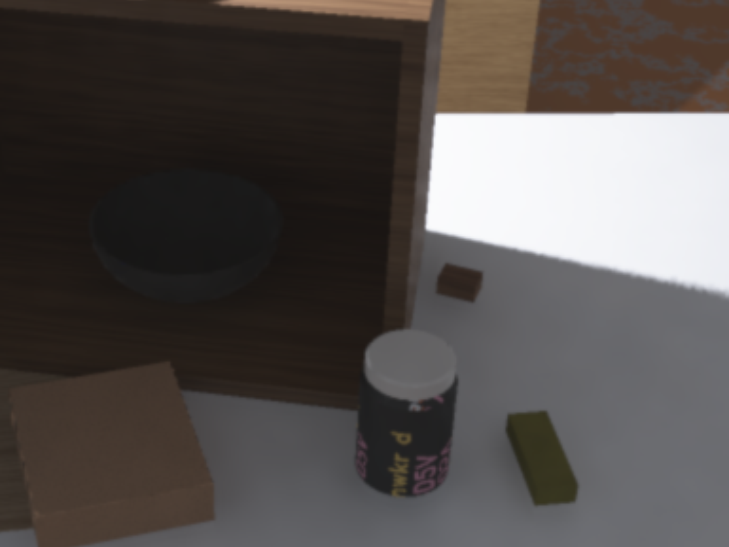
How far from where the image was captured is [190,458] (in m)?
1.003

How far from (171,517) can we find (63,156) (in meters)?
0.448

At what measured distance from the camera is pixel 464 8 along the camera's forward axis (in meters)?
2.453

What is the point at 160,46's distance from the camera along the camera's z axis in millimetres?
1236

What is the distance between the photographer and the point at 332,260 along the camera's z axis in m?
1.241

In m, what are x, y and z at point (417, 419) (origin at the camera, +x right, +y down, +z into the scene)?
(0.036, 0.099, 0.986)

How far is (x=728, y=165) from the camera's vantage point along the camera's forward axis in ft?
4.685

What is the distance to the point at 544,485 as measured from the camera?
40.56 inches

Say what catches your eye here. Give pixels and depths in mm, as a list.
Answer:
- block (542, 458): 1052 mm
- jar (406, 413): 983 mm

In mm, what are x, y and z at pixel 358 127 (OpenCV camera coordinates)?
(-5, -126, 1261)

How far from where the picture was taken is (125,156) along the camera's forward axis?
1.305 m

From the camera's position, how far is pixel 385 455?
3.312 feet
